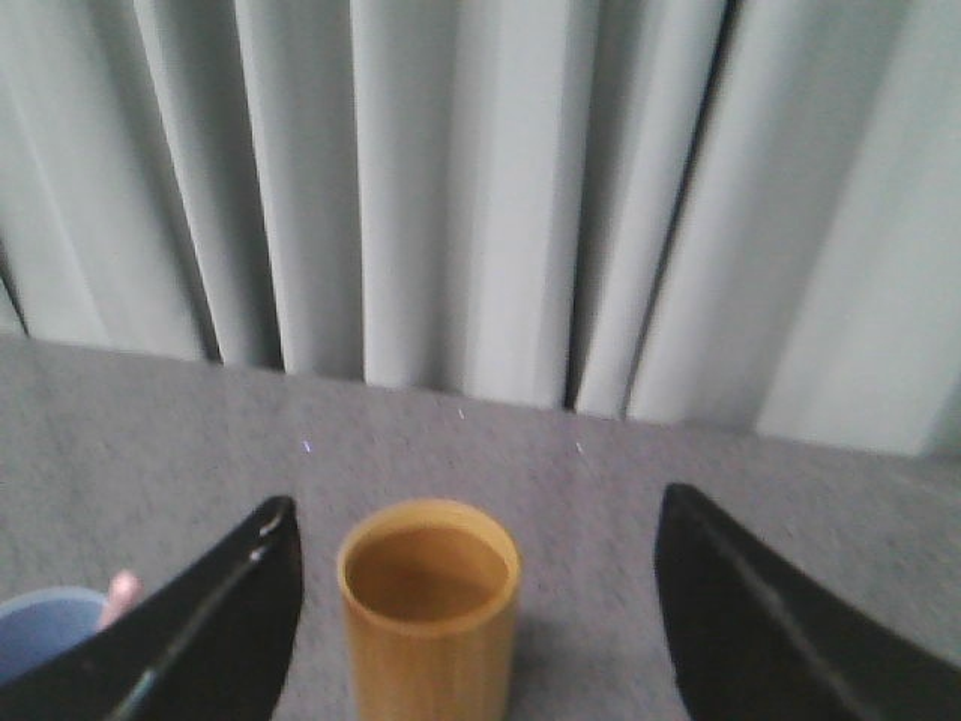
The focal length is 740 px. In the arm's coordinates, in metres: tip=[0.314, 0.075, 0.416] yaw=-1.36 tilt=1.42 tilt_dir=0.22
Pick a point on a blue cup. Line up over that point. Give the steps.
Blue cup: pixel (45, 622)
Where the gripper would land: below the image
Error right in the image: about -0.217 m
Error up in the image: about 0.152 m
Image right, in the arm's axes = (cos(yaw), sin(yaw)) = (cos(-1.36), sin(-1.36)) = (0.209, -0.978)
Image up, in the arm's axes = (-sin(yaw), cos(yaw)) = (0.978, 0.209)
Move = error right * image right + error up * image up = -0.217 * (0.209, -0.978) + 0.152 * (0.978, 0.209) = (0.103, 0.244) m
New position = tip + move = (0.314, 0.075) + (0.103, 0.244) = (0.417, 0.319) m
Length of the move = sqrt(0.103^2 + 0.244^2) = 0.265 m
Already lined up (within 0.02 m)? 0.265 >= 0.02, so no
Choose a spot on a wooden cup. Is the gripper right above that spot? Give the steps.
Wooden cup: pixel (428, 570)
Where the gripper would land: below the image
Error right in the image: about -0.038 m
Error up in the image: about 0.175 m
Image right, in the arm's axes = (cos(yaw), sin(yaw)) = (cos(-1.36), sin(-1.36)) = (0.209, -0.978)
Image up, in the arm's axes = (-sin(yaw), cos(yaw)) = (0.978, 0.209)
Move = error right * image right + error up * image up = -0.038 * (0.209, -0.978) + 0.175 * (0.978, 0.209) = (0.163, 0.074) m
New position = tip + move = (0.314, 0.075) + (0.163, 0.074) = (0.477, 0.149) m
Length of the move = sqrt(0.163^2 + 0.074^2) = 0.179 m
Lined up (within 0.02 m)? 0.179 >= 0.02, so no
